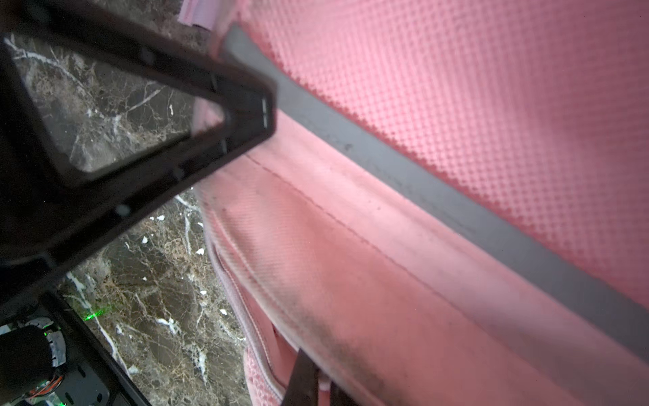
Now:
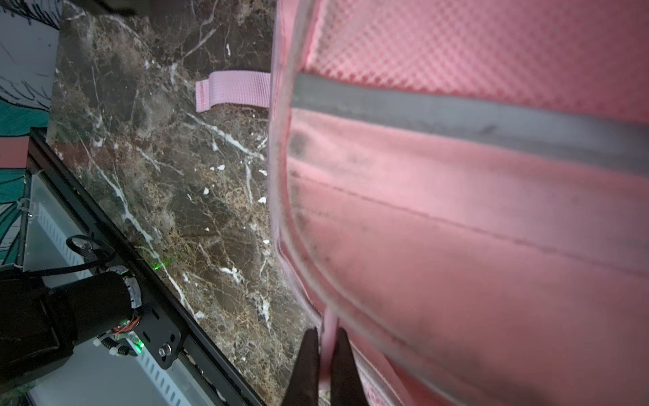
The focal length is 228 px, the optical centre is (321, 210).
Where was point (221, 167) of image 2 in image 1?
[161, 218]
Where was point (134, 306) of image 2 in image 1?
[56, 364]
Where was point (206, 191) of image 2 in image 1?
[145, 240]
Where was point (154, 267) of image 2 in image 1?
[85, 318]
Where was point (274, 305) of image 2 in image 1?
[210, 356]
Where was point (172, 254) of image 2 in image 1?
[105, 304]
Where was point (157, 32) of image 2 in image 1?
[101, 85]
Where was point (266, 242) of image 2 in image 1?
[203, 292]
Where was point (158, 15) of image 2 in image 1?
[104, 69]
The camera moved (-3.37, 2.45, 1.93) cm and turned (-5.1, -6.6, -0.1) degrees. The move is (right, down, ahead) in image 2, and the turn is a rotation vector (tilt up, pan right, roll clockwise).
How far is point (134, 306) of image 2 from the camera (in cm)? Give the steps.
Same point in image 1: (56, 364)
Lens distortion: small, but non-square pixels can throw off triangulation
Depth: about 27.2 cm
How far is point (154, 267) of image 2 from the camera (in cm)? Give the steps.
Same point in image 1: (85, 318)
Lens distortion: small, but non-square pixels can throw off triangulation
Depth: about 27.9 cm
